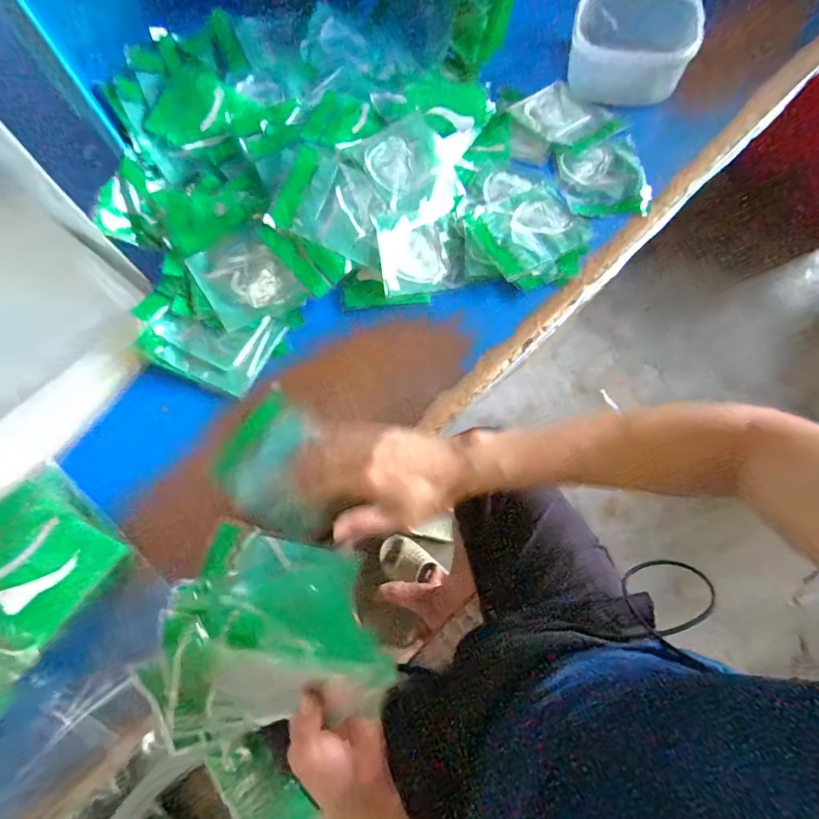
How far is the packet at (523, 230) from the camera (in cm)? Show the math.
Opposite edges: (467, 195), (578, 272)
Real size: about 16.4 cm
Size in the image = sqrt((578 - 467)^2 + (272 - 195)^2) = 135 px
Focal length: about 450 px
Distance = focal length * real size / size in the image = 450 * 16.4 / 135 = 54.7 cm
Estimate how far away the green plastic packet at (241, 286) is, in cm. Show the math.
Opposite edges: (229, 235), (280, 318)
Real size: about 11.2 cm
Size in the image = sqrt((280 - 229)^2 + (318 - 235)^2) = 97 px
Distance = focal length * real size / size in the image = 450 * 11.2 / 97 = 52.0 cm
